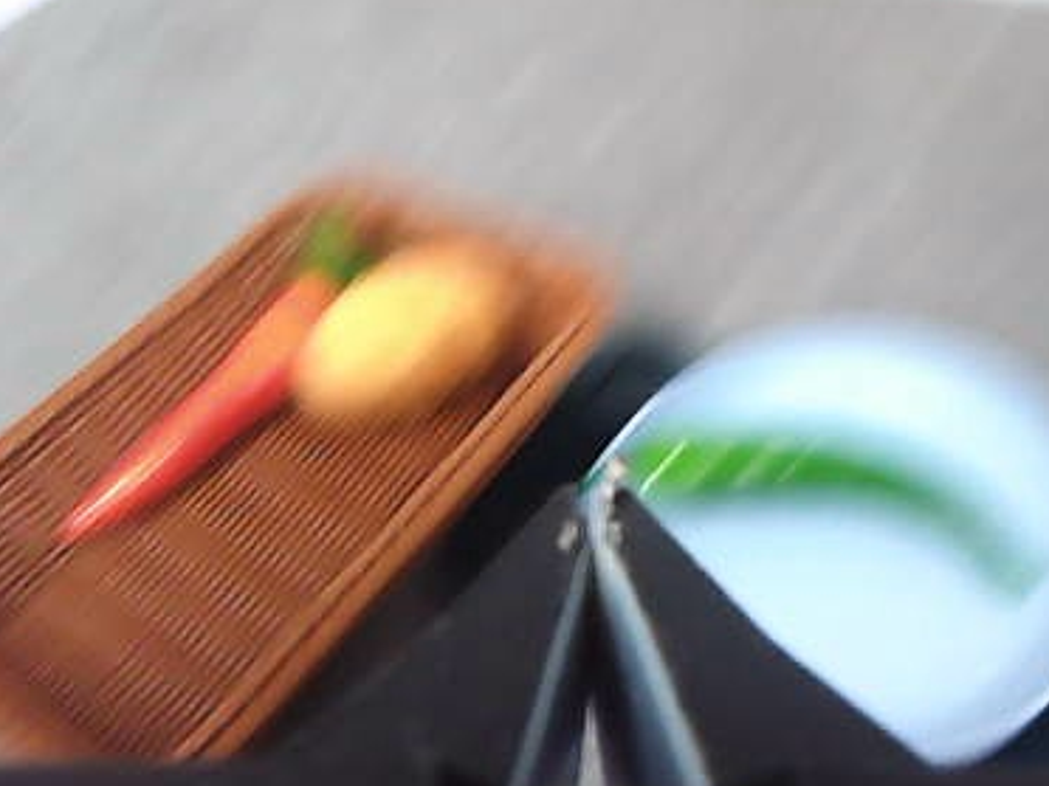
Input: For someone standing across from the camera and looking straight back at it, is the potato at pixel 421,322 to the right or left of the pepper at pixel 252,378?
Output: left
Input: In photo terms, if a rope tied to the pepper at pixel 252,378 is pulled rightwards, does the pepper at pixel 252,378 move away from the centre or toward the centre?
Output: toward the centre
